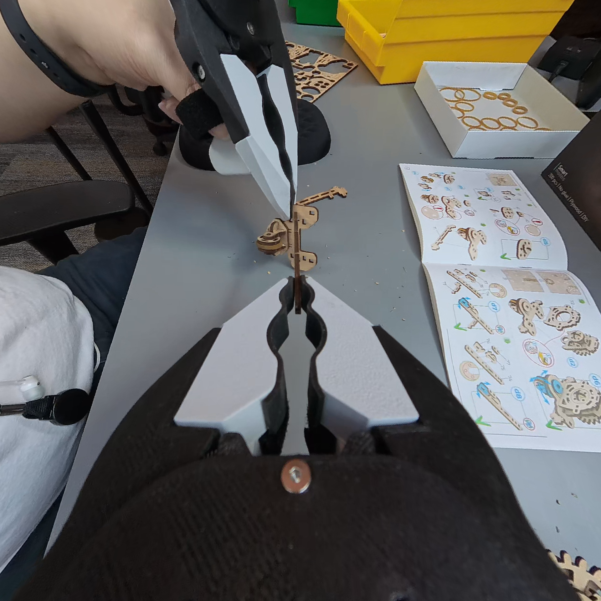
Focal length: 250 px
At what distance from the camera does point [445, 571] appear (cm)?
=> 3.9
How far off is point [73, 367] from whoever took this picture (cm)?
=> 25.0
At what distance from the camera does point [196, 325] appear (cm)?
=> 20.5
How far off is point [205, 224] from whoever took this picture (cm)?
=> 25.5
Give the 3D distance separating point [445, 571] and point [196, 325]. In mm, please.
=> 198
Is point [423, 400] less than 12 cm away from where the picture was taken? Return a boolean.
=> true
